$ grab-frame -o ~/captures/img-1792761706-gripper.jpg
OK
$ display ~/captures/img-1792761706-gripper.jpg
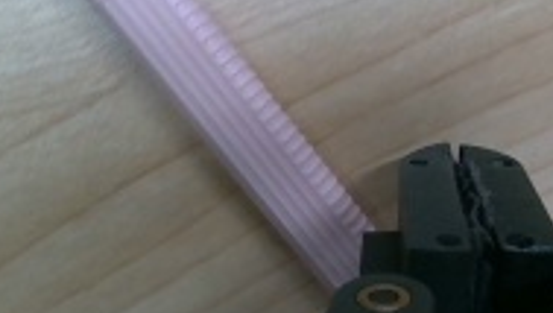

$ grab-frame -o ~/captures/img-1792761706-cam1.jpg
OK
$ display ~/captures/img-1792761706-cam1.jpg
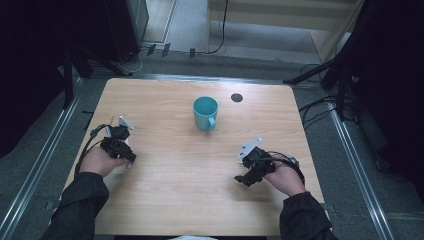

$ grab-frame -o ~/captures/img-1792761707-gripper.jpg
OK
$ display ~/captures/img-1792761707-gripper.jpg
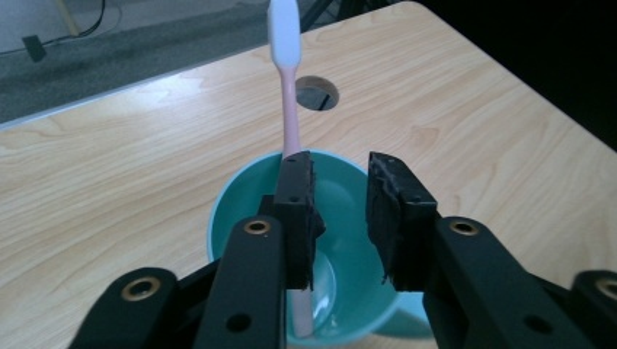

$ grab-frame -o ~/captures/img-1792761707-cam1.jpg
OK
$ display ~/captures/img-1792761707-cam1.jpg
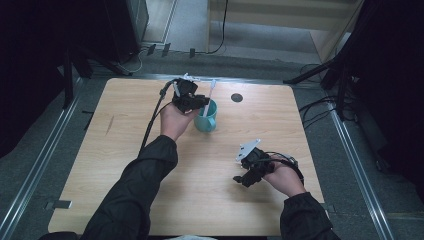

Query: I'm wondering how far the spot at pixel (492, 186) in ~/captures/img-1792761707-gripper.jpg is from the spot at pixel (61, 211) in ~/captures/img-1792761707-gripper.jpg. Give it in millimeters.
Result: 360 mm.
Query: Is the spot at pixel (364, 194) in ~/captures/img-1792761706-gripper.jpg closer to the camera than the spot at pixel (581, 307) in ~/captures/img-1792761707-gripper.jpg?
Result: Nope.
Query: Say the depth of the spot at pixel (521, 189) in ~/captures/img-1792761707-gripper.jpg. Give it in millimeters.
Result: 305 mm.
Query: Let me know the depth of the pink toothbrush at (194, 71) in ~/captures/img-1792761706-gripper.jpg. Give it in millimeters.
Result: 99 mm.
